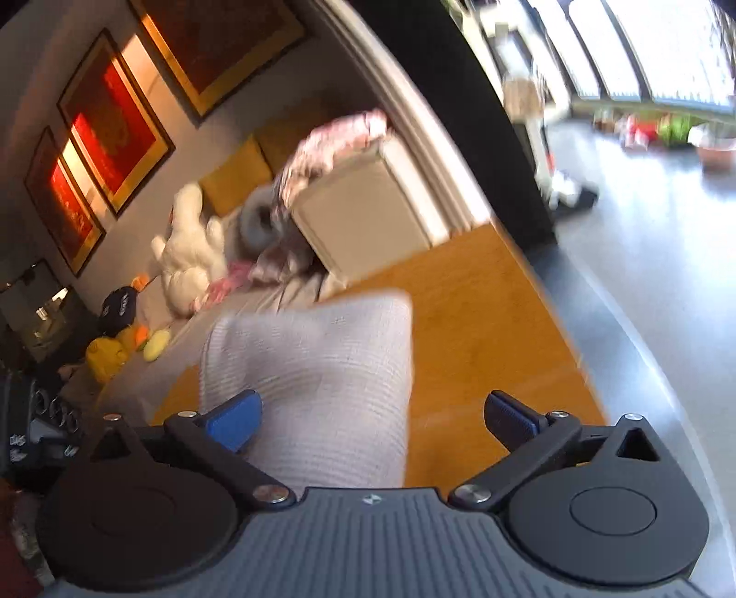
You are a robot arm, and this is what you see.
| camera depth of pixel (185, 174) (centimetres) | 150.6 |
| lens-to-pixel (140, 309) distance (centimetres) | 172.3 |
| distance from pixel (389, 24) to pixel (320, 136) (centimetres) | 53.9 |
| lens-to-pixel (316, 294) distance (centimetres) | 78.8 |
